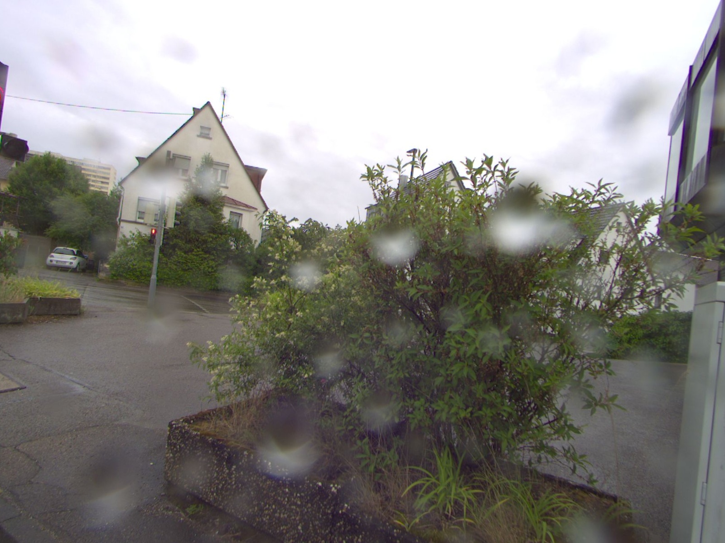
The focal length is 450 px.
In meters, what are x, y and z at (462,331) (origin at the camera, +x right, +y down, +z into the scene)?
(0.47, 0.27, 2.12)

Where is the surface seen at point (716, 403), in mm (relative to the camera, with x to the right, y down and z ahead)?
(5397, 1940, 6980)

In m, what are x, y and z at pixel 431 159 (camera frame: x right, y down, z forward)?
(0.36, -0.58, 2.43)

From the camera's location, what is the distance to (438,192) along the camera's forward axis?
2.52 metres

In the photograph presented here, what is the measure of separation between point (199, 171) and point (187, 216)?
2.83m

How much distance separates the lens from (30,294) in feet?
25.7

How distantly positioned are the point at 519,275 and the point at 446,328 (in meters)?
0.44

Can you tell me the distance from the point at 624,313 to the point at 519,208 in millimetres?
751

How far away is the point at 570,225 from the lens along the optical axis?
2304 mm

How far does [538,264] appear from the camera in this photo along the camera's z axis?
6.72ft

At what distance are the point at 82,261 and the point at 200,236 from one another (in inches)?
411

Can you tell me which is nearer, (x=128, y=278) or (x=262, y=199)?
(x=128, y=278)

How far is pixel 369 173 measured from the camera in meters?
2.65

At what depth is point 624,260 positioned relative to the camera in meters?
2.32

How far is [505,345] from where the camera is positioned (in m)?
1.92

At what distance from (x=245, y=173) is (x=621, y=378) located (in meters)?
28.0

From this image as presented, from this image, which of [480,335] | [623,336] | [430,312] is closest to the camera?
[480,335]

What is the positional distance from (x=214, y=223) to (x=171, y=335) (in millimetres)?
18178

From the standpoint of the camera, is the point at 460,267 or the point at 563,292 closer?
the point at 563,292

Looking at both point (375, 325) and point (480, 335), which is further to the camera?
point (375, 325)

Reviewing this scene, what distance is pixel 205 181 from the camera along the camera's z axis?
81.1 ft

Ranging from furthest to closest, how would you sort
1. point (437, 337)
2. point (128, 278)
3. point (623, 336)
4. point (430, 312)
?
1. point (128, 278)
2. point (623, 336)
3. point (437, 337)
4. point (430, 312)

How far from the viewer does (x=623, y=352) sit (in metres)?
2.23
